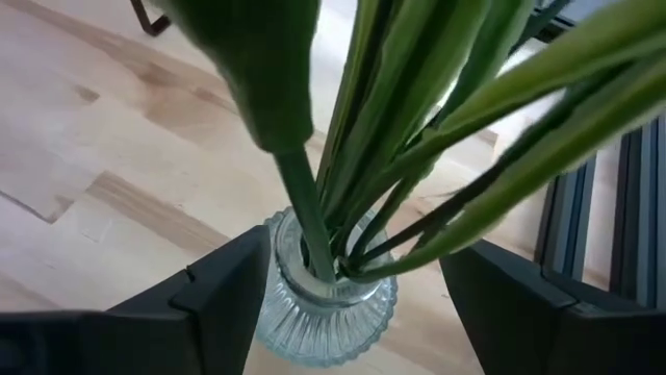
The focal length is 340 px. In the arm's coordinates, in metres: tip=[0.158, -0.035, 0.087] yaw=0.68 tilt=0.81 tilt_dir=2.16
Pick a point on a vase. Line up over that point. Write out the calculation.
Vase: pixel (325, 319)
Spot straight below the gripper: (363, 241)
Error right in the image ≈ -0.010 m
Error up in the image ≈ -0.022 m
Image right, in the arm's axes = (cos(yaw), sin(yaw)) = (cos(0.68), sin(0.68)) = (0.778, 0.629)
Image up, in the arm's axes = (-sin(yaw), cos(yaw)) = (-0.629, 0.778)
Move = error right · image right + error up · image up = -0.010 · (0.778, 0.629) + (-0.022) · (-0.629, 0.778) = (0.006, -0.023) m
Target = tip + move = (0.158, -0.035) + (0.006, -0.023) = (0.164, -0.058) m
Distance to move = √(0.006² + (-0.023)²) = 0.024 m
Lined up before the move (within 0.02 m)? 0.024 ≥ 0.02, so no
